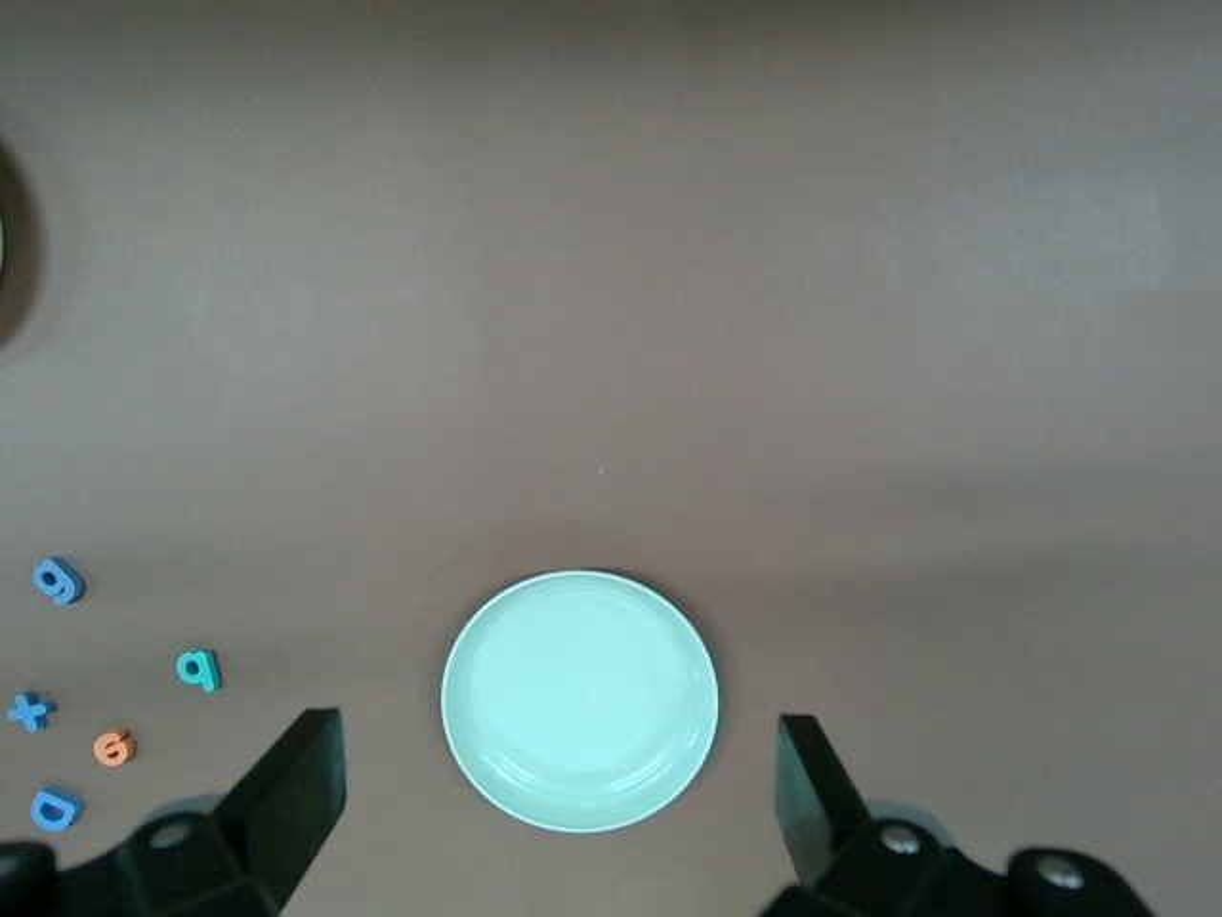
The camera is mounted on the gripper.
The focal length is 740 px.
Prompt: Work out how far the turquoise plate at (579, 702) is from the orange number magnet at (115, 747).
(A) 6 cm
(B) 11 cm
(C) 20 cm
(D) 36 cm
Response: D

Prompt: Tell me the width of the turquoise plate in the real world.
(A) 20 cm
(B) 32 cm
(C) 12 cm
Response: A

